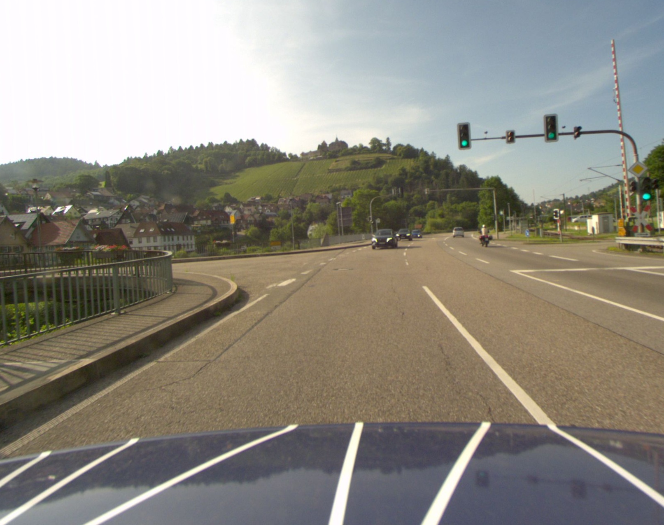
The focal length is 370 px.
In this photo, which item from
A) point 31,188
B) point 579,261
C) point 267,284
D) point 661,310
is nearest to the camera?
point 661,310

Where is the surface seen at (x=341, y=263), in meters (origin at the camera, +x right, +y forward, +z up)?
(0.55, 18.57, -0.03)

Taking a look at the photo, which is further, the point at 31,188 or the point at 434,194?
the point at 434,194

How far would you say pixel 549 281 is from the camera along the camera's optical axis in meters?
12.1

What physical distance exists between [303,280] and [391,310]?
16.7 feet

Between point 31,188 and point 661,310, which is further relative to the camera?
point 31,188

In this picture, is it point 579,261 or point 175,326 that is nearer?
point 175,326

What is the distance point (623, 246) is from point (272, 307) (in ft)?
61.0

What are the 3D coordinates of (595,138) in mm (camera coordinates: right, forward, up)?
(12837, 16842, 5973)

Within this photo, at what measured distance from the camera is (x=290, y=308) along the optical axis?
28.0 ft

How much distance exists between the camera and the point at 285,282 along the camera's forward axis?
1296 cm

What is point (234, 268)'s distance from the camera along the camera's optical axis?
61.4 feet

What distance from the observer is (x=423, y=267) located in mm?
18485

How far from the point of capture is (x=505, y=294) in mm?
10156

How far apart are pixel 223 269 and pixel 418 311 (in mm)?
12371

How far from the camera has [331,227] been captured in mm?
62915

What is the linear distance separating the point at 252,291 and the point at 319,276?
3303 millimetres

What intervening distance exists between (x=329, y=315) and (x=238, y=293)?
13.6ft

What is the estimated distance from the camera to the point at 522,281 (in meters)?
12.5

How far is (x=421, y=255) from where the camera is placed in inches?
1049

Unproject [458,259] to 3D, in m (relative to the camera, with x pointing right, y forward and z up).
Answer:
(7.88, 22.53, 0.20)

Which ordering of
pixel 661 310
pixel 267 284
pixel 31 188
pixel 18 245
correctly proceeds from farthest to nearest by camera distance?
pixel 18 245 > pixel 31 188 > pixel 267 284 > pixel 661 310

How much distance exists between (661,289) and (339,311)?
8.88 metres
